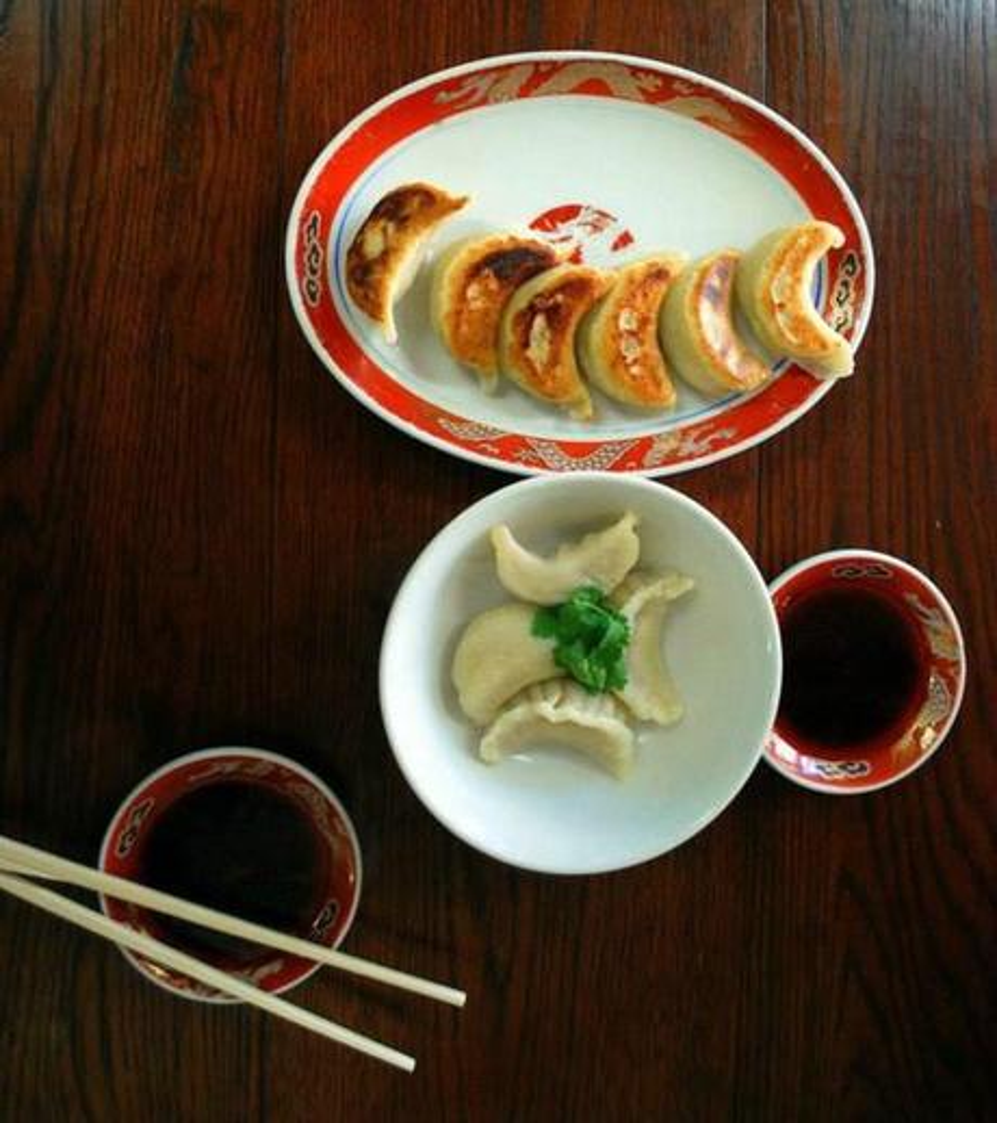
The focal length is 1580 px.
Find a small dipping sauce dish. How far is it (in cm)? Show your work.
Location: (235, 861)
Endpoints: (111, 824), (358, 898)
Size in the image = sqrt((358 - 111)^2 + (898 - 824)^2) = 258 px
True size: about 10.7 cm
Distance = focal length * true size / size in the image = 1580 * 10.7 / 258 = 65.5 cm
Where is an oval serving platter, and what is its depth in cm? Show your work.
Location: (586, 204)
Endpoints: (287, 256), (863, 222)
Size in the image = sqrt((863 - 287)^2 + (256 - 222)^2) = 577 px
True size: about 24.5 cm
Distance = focal length * true size / size in the image = 1580 * 24.5 / 577 = 67.1 cm
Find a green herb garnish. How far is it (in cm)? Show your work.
Location: (588, 638)
Endpoints: (564, 603), (618, 688)
Size in the image = sqrt((618 - 564)^2 + (688 - 603)^2) = 101 px
True size: about 4.0 cm
Distance = focal length * true size / size in the image = 1580 * 4.0 / 101 = 62.6 cm
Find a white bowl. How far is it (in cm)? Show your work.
Location: (564, 781)
Endpoints: (412, 785), (764, 582)
Size in the image = sqrt((764 - 412)^2 + (785 - 582)^2) = 406 px
True size: about 16.2 cm
Distance = focal length * true size / size in the image = 1580 * 16.2 / 406 = 63.0 cm
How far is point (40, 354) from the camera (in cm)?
65.5
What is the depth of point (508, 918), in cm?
67.3
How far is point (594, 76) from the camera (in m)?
0.668
